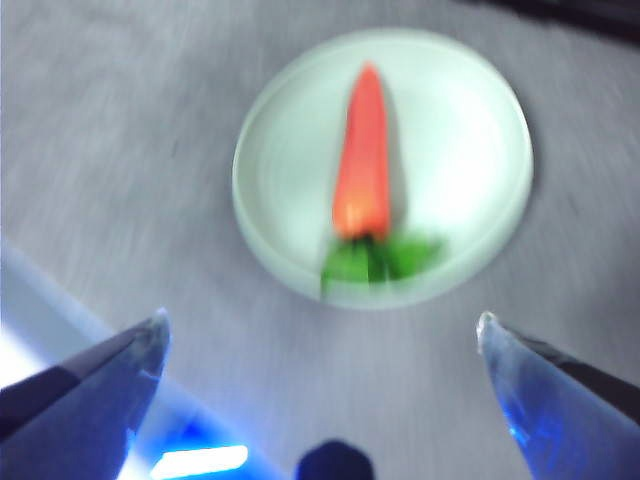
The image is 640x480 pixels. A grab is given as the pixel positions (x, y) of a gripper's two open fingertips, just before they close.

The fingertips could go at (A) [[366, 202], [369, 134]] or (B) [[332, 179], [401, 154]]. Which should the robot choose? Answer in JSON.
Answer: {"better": "B", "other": "too_narrow"}

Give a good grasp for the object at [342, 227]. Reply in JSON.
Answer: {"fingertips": [[328, 177], [406, 152]]}

